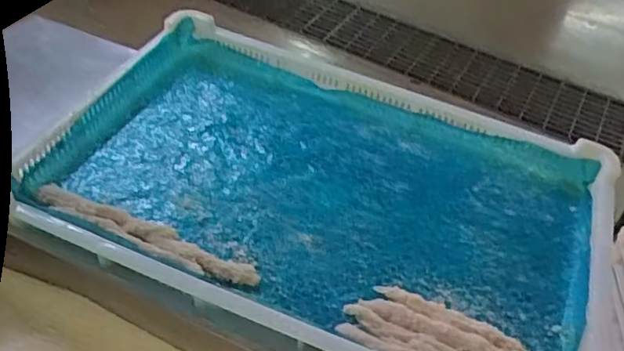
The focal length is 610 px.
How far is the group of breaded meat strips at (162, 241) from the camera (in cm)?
59.0
